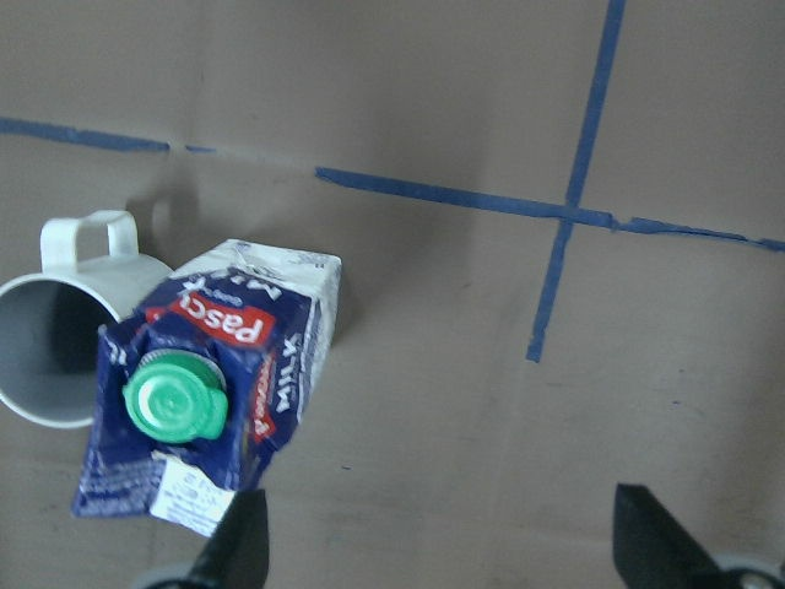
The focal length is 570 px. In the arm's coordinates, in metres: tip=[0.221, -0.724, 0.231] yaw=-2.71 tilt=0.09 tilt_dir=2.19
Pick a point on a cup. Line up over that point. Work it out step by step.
Cup: at (55, 307)
Going straight down, the gripper lands at: (409, 319)
Gap right in the image ≈ -0.205 m
Gap up in the image ≈ 0.025 m
Image right, in the arm's axes = (cos(yaw), sin(yaw)) = (cos(-2.71), sin(-2.71)) = (-0.908, -0.418)
Image up, in the arm's axes = (-sin(yaw), cos(yaw)) = (0.418, -0.908)
Move = gap right × image right + gap up × image up = -0.205 × (-0.908, -0.418) + 0.025 × (0.418, -0.908) = (0.197, 0.063) m
Target = tip + move = (0.221, -0.724) + (0.197, 0.063) = (0.418, -0.661) m
Length of the move = √(0.197² + 0.063²) = 0.207 m
Lined up to begin with (within 0.02 m)? 0.207 ≥ 0.02, so no
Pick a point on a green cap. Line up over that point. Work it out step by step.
Green cap: at (176, 398)
Going straight down, the gripper lands at: (409, 319)
Gap right in the image ≈ -0.090 m
Gap up in the image ≈ 0.015 m, ignoring height (the point only appears below the landing spot because of the viewpoint)
Image right, in the arm's axes = (cos(yaw), sin(yaw)) = (cos(-2.71), sin(-2.71)) = (-0.908, -0.418)
Image up, in the arm's axes = (-sin(yaw), cos(yaw)) = (0.418, -0.908)
Move = gap right × image right + gap up × image up = -0.090 × (-0.908, -0.418) + 0.015 × (0.418, -0.908) = (0.088, 0.024) m
Target = tip + move = (0.221, -0.724) + (0.088, 0.024) = (0.309, -0.700) m
Length of the move = √(0.088² + 0.024²) = 0.091 m
Lined up to begin with (within 0.02 m)? 0.091 ≥ 0.02, so no
